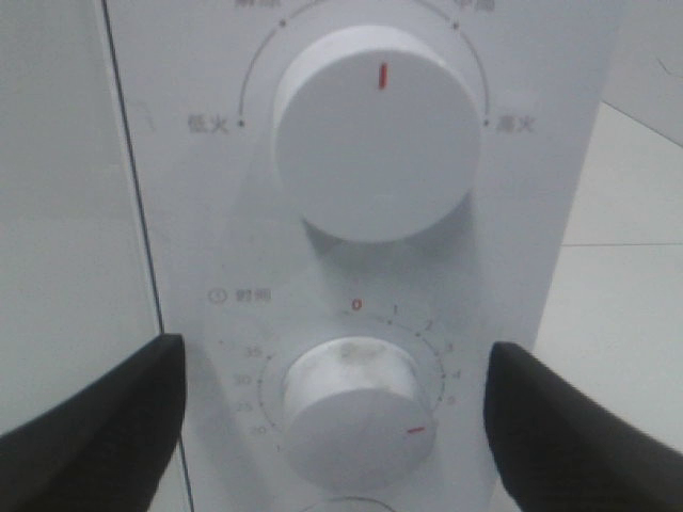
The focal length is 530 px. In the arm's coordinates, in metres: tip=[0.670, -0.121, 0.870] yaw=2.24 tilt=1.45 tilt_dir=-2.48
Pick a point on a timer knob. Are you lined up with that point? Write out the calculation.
Timer knob: at (359, 421)
Going straight down, the gripper lands at: (342, 375)
Gap right in the image ≈ 0.005 m
Gap up in the image ≈ -0.002 m
Image right, in the arm's axes = (cos(yaw), sin(yaw)) = (cos(2.24), sin(2.24)) = (-0.620, 0.784)
Image up, in the arm's axes = (-sin(yaw), cos(yaw)) = (-0.784, -0.620)
Move = gap right × image right + gap up × image up = 0.005 × (-0.620, 0.784) + (-0.002) × (-0.784, -0.620) = (-0.002, 0.005) m
Goal = tip + move = (0.670, -0.121) + (-0.002, 0.005) = (0.668, -0.116) m
Length of the move = √((-0.002)² + 0.005²) = 0.005 m
Lined up (within 0.02 m)? 0.005 < 0.02, so yes
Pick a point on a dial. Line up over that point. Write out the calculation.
Dial: at (378, 123)
Going straight down, the gripper lands at: (342, 375)
Gap right in the image ≈ 0.003 m
Gap up in the image ≈ -0.004 m
Image right, in the arm's axes = (cos(yaw), sin(yaw)) = (cos(2.24), sin(2.24)) = (-0.620, 0.784)
Image up, in the arm's axes = (-sin(yaw), cos(yaw)) = (-0.784, -0.620)
Move = gap right × image right + gap up × image up = 0.003 × (-0.620, 0.784) + (-0.004) × (-0.784, -0.620) = (0.001, 0.005) m
Goal = tip + move = (0.670, -0.121) + (0.001, 0.005) = (0.671, -0.116) m
Length of the move = √(0.001² + 0.005²) = 0.005 m
Lined up already (within 0.02 m)? 0.005 < 0.02, so yes
